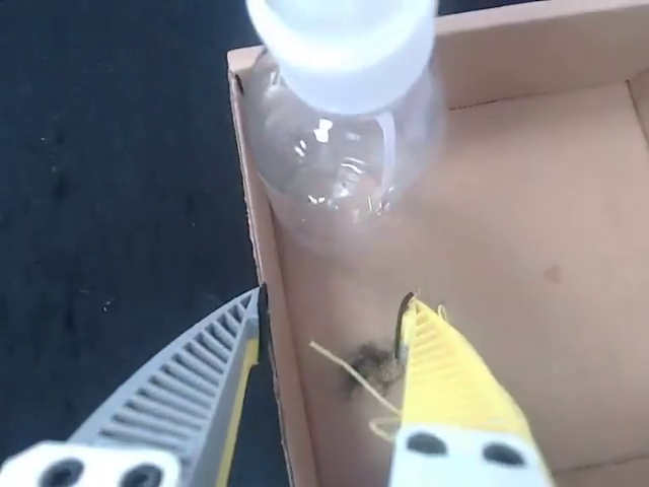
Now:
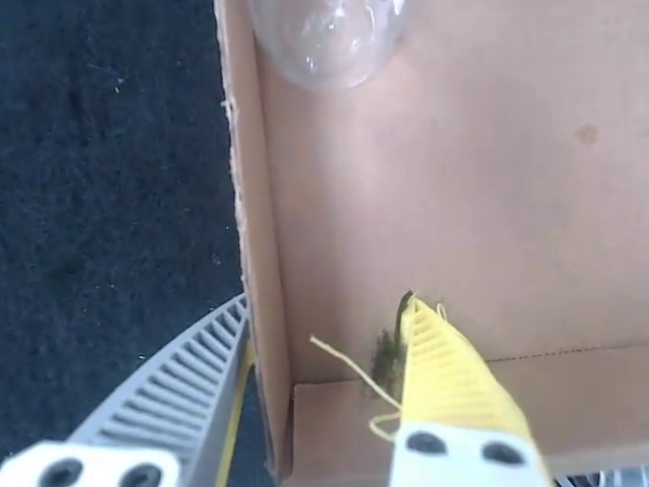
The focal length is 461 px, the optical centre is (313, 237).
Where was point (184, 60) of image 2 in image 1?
[166, 277]
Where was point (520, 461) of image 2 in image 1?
on the gripper
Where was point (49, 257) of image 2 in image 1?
hidden
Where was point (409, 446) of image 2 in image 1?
on the gripper
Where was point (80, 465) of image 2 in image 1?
on the gripper
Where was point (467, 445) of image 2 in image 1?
on the gripper
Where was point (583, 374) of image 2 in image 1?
out of view
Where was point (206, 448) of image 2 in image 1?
on the gripper
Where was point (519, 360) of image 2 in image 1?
out of view
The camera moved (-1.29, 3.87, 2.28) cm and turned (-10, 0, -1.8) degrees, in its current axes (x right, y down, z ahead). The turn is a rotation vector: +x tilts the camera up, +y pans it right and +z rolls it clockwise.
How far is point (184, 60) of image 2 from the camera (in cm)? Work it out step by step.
Same point in image 1: (166, 277)
Lens distortion: small
Without the rotation = (166, 277) rotated by (10, 0, 1.8) degrees = (166, 192)
Shift in y = 192 − 60 = 132 px
Pixels from centre = 192 − 237 = -45 px
Depth = (focal length × move down − pixels from centre × move ahead) / shift = (461 × 3.87 − (-45) × 2.28) / 132 = (1784.07 − (-102.6)) / 132 = 1886.67 / 132 = 14.3 cm
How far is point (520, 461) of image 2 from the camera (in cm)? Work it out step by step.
Same point in image 1: it moves with the camera, so can't triangulate
Estimated depth ≈ 7.4 cm
